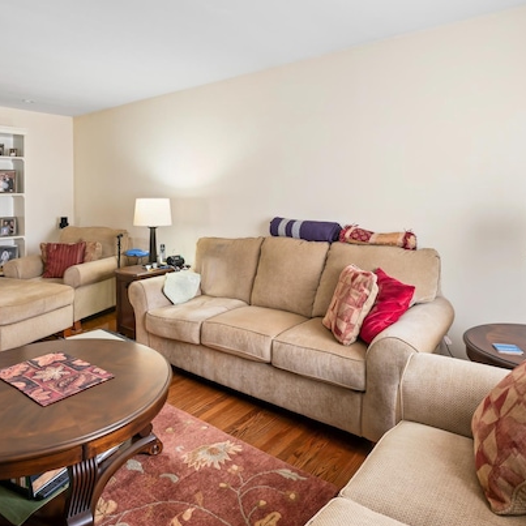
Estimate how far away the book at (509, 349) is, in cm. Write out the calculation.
Opposite edges: (492, 346), (523, 351)
Actual size ≈ 14.0 cm
Size in pixels = √((523 - 492)² + (351 - 346)²) = 31 px
Focal length ≈ 430 px
Distance from the camera = focal length · actual size / size in pixels = 430 · 14.0 / 31 = 194.2 cm
